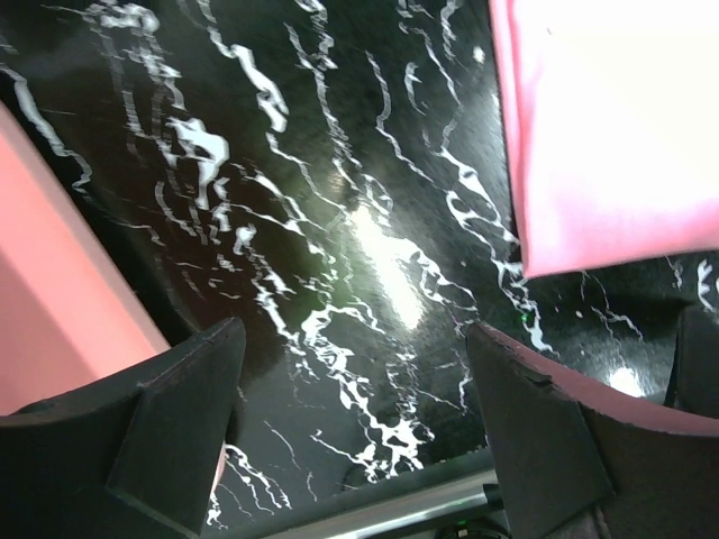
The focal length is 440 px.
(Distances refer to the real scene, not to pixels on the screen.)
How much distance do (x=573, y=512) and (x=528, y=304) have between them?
0.23 m

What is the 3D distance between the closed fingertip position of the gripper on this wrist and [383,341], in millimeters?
168

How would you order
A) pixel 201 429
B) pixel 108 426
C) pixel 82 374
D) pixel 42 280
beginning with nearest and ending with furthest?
pixel 108 426
pixel 201 429
pixel 42 280
pixel 82 374

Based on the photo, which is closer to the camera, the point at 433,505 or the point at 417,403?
the point at 417,403

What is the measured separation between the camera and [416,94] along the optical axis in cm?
25.3

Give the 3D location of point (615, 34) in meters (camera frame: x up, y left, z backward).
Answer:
(0.123, -0.131, -0.223)

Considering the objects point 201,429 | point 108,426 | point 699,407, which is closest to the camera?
point 108,426

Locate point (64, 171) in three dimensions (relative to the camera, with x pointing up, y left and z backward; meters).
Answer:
(0.069, 0.200, -0.292)

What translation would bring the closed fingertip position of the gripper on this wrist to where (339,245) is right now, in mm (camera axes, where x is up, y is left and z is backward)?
(38, 12, -141)

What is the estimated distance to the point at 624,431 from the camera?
2.43 inches

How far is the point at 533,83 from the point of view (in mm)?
237

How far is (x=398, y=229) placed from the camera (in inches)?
11.13

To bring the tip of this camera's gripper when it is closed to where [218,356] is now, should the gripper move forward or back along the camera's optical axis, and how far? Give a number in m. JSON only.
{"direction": "back", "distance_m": 0.028}

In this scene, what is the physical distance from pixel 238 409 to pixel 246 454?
0.05 m

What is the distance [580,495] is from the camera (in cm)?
7.3

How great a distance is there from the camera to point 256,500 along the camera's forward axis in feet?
1.26

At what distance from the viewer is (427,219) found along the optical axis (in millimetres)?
278

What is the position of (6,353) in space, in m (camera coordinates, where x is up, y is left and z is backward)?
(-0.058, 0.258, -0.315)

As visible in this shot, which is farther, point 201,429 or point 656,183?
point 656,183

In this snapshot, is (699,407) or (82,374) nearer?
(699,407)

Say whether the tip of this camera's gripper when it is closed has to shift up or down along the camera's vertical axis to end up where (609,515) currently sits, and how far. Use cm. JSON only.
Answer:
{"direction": "down", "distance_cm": 1.9}

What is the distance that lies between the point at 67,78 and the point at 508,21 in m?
0.27

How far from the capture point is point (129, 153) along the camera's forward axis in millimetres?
283

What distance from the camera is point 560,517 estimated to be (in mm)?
81

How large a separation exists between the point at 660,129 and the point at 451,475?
28.5cm

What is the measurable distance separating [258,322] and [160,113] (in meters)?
0.15

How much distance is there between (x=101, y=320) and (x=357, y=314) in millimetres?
175
